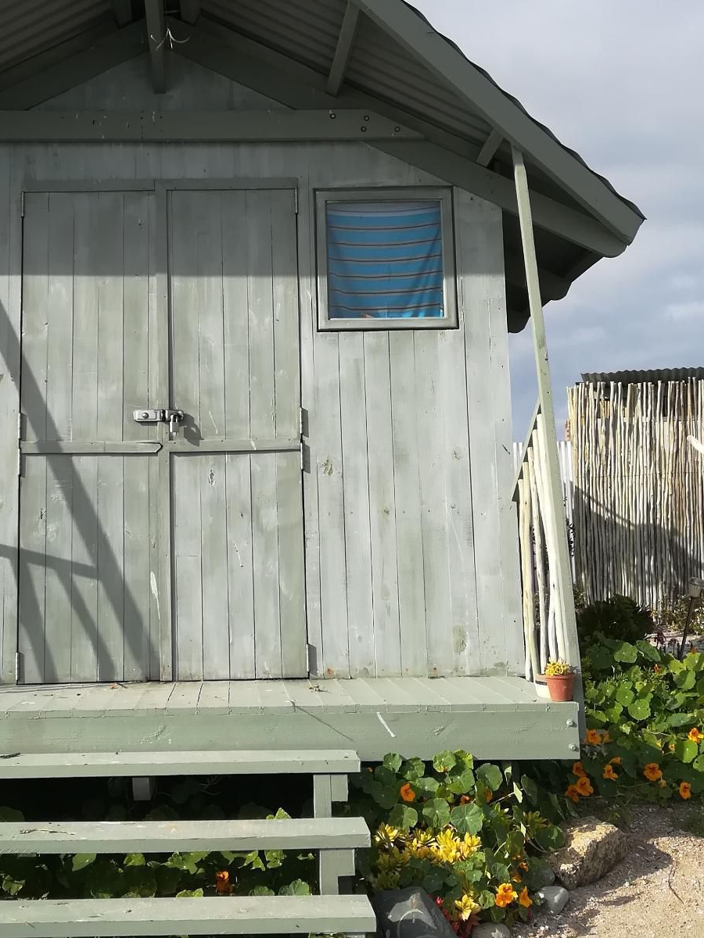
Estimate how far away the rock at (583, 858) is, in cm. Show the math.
Opposite edges: (551, 869), (625, 834)
Physical size: about 34.6 cm
Size in pixels = sqrt((625 - 551)^2 + (869 - 834)^2) = 82 px
Focal length: about 940 px
Distance from the camera = focal length * physical size / size in pixels = 940 * 34.6 / 82 = 396.6 cm
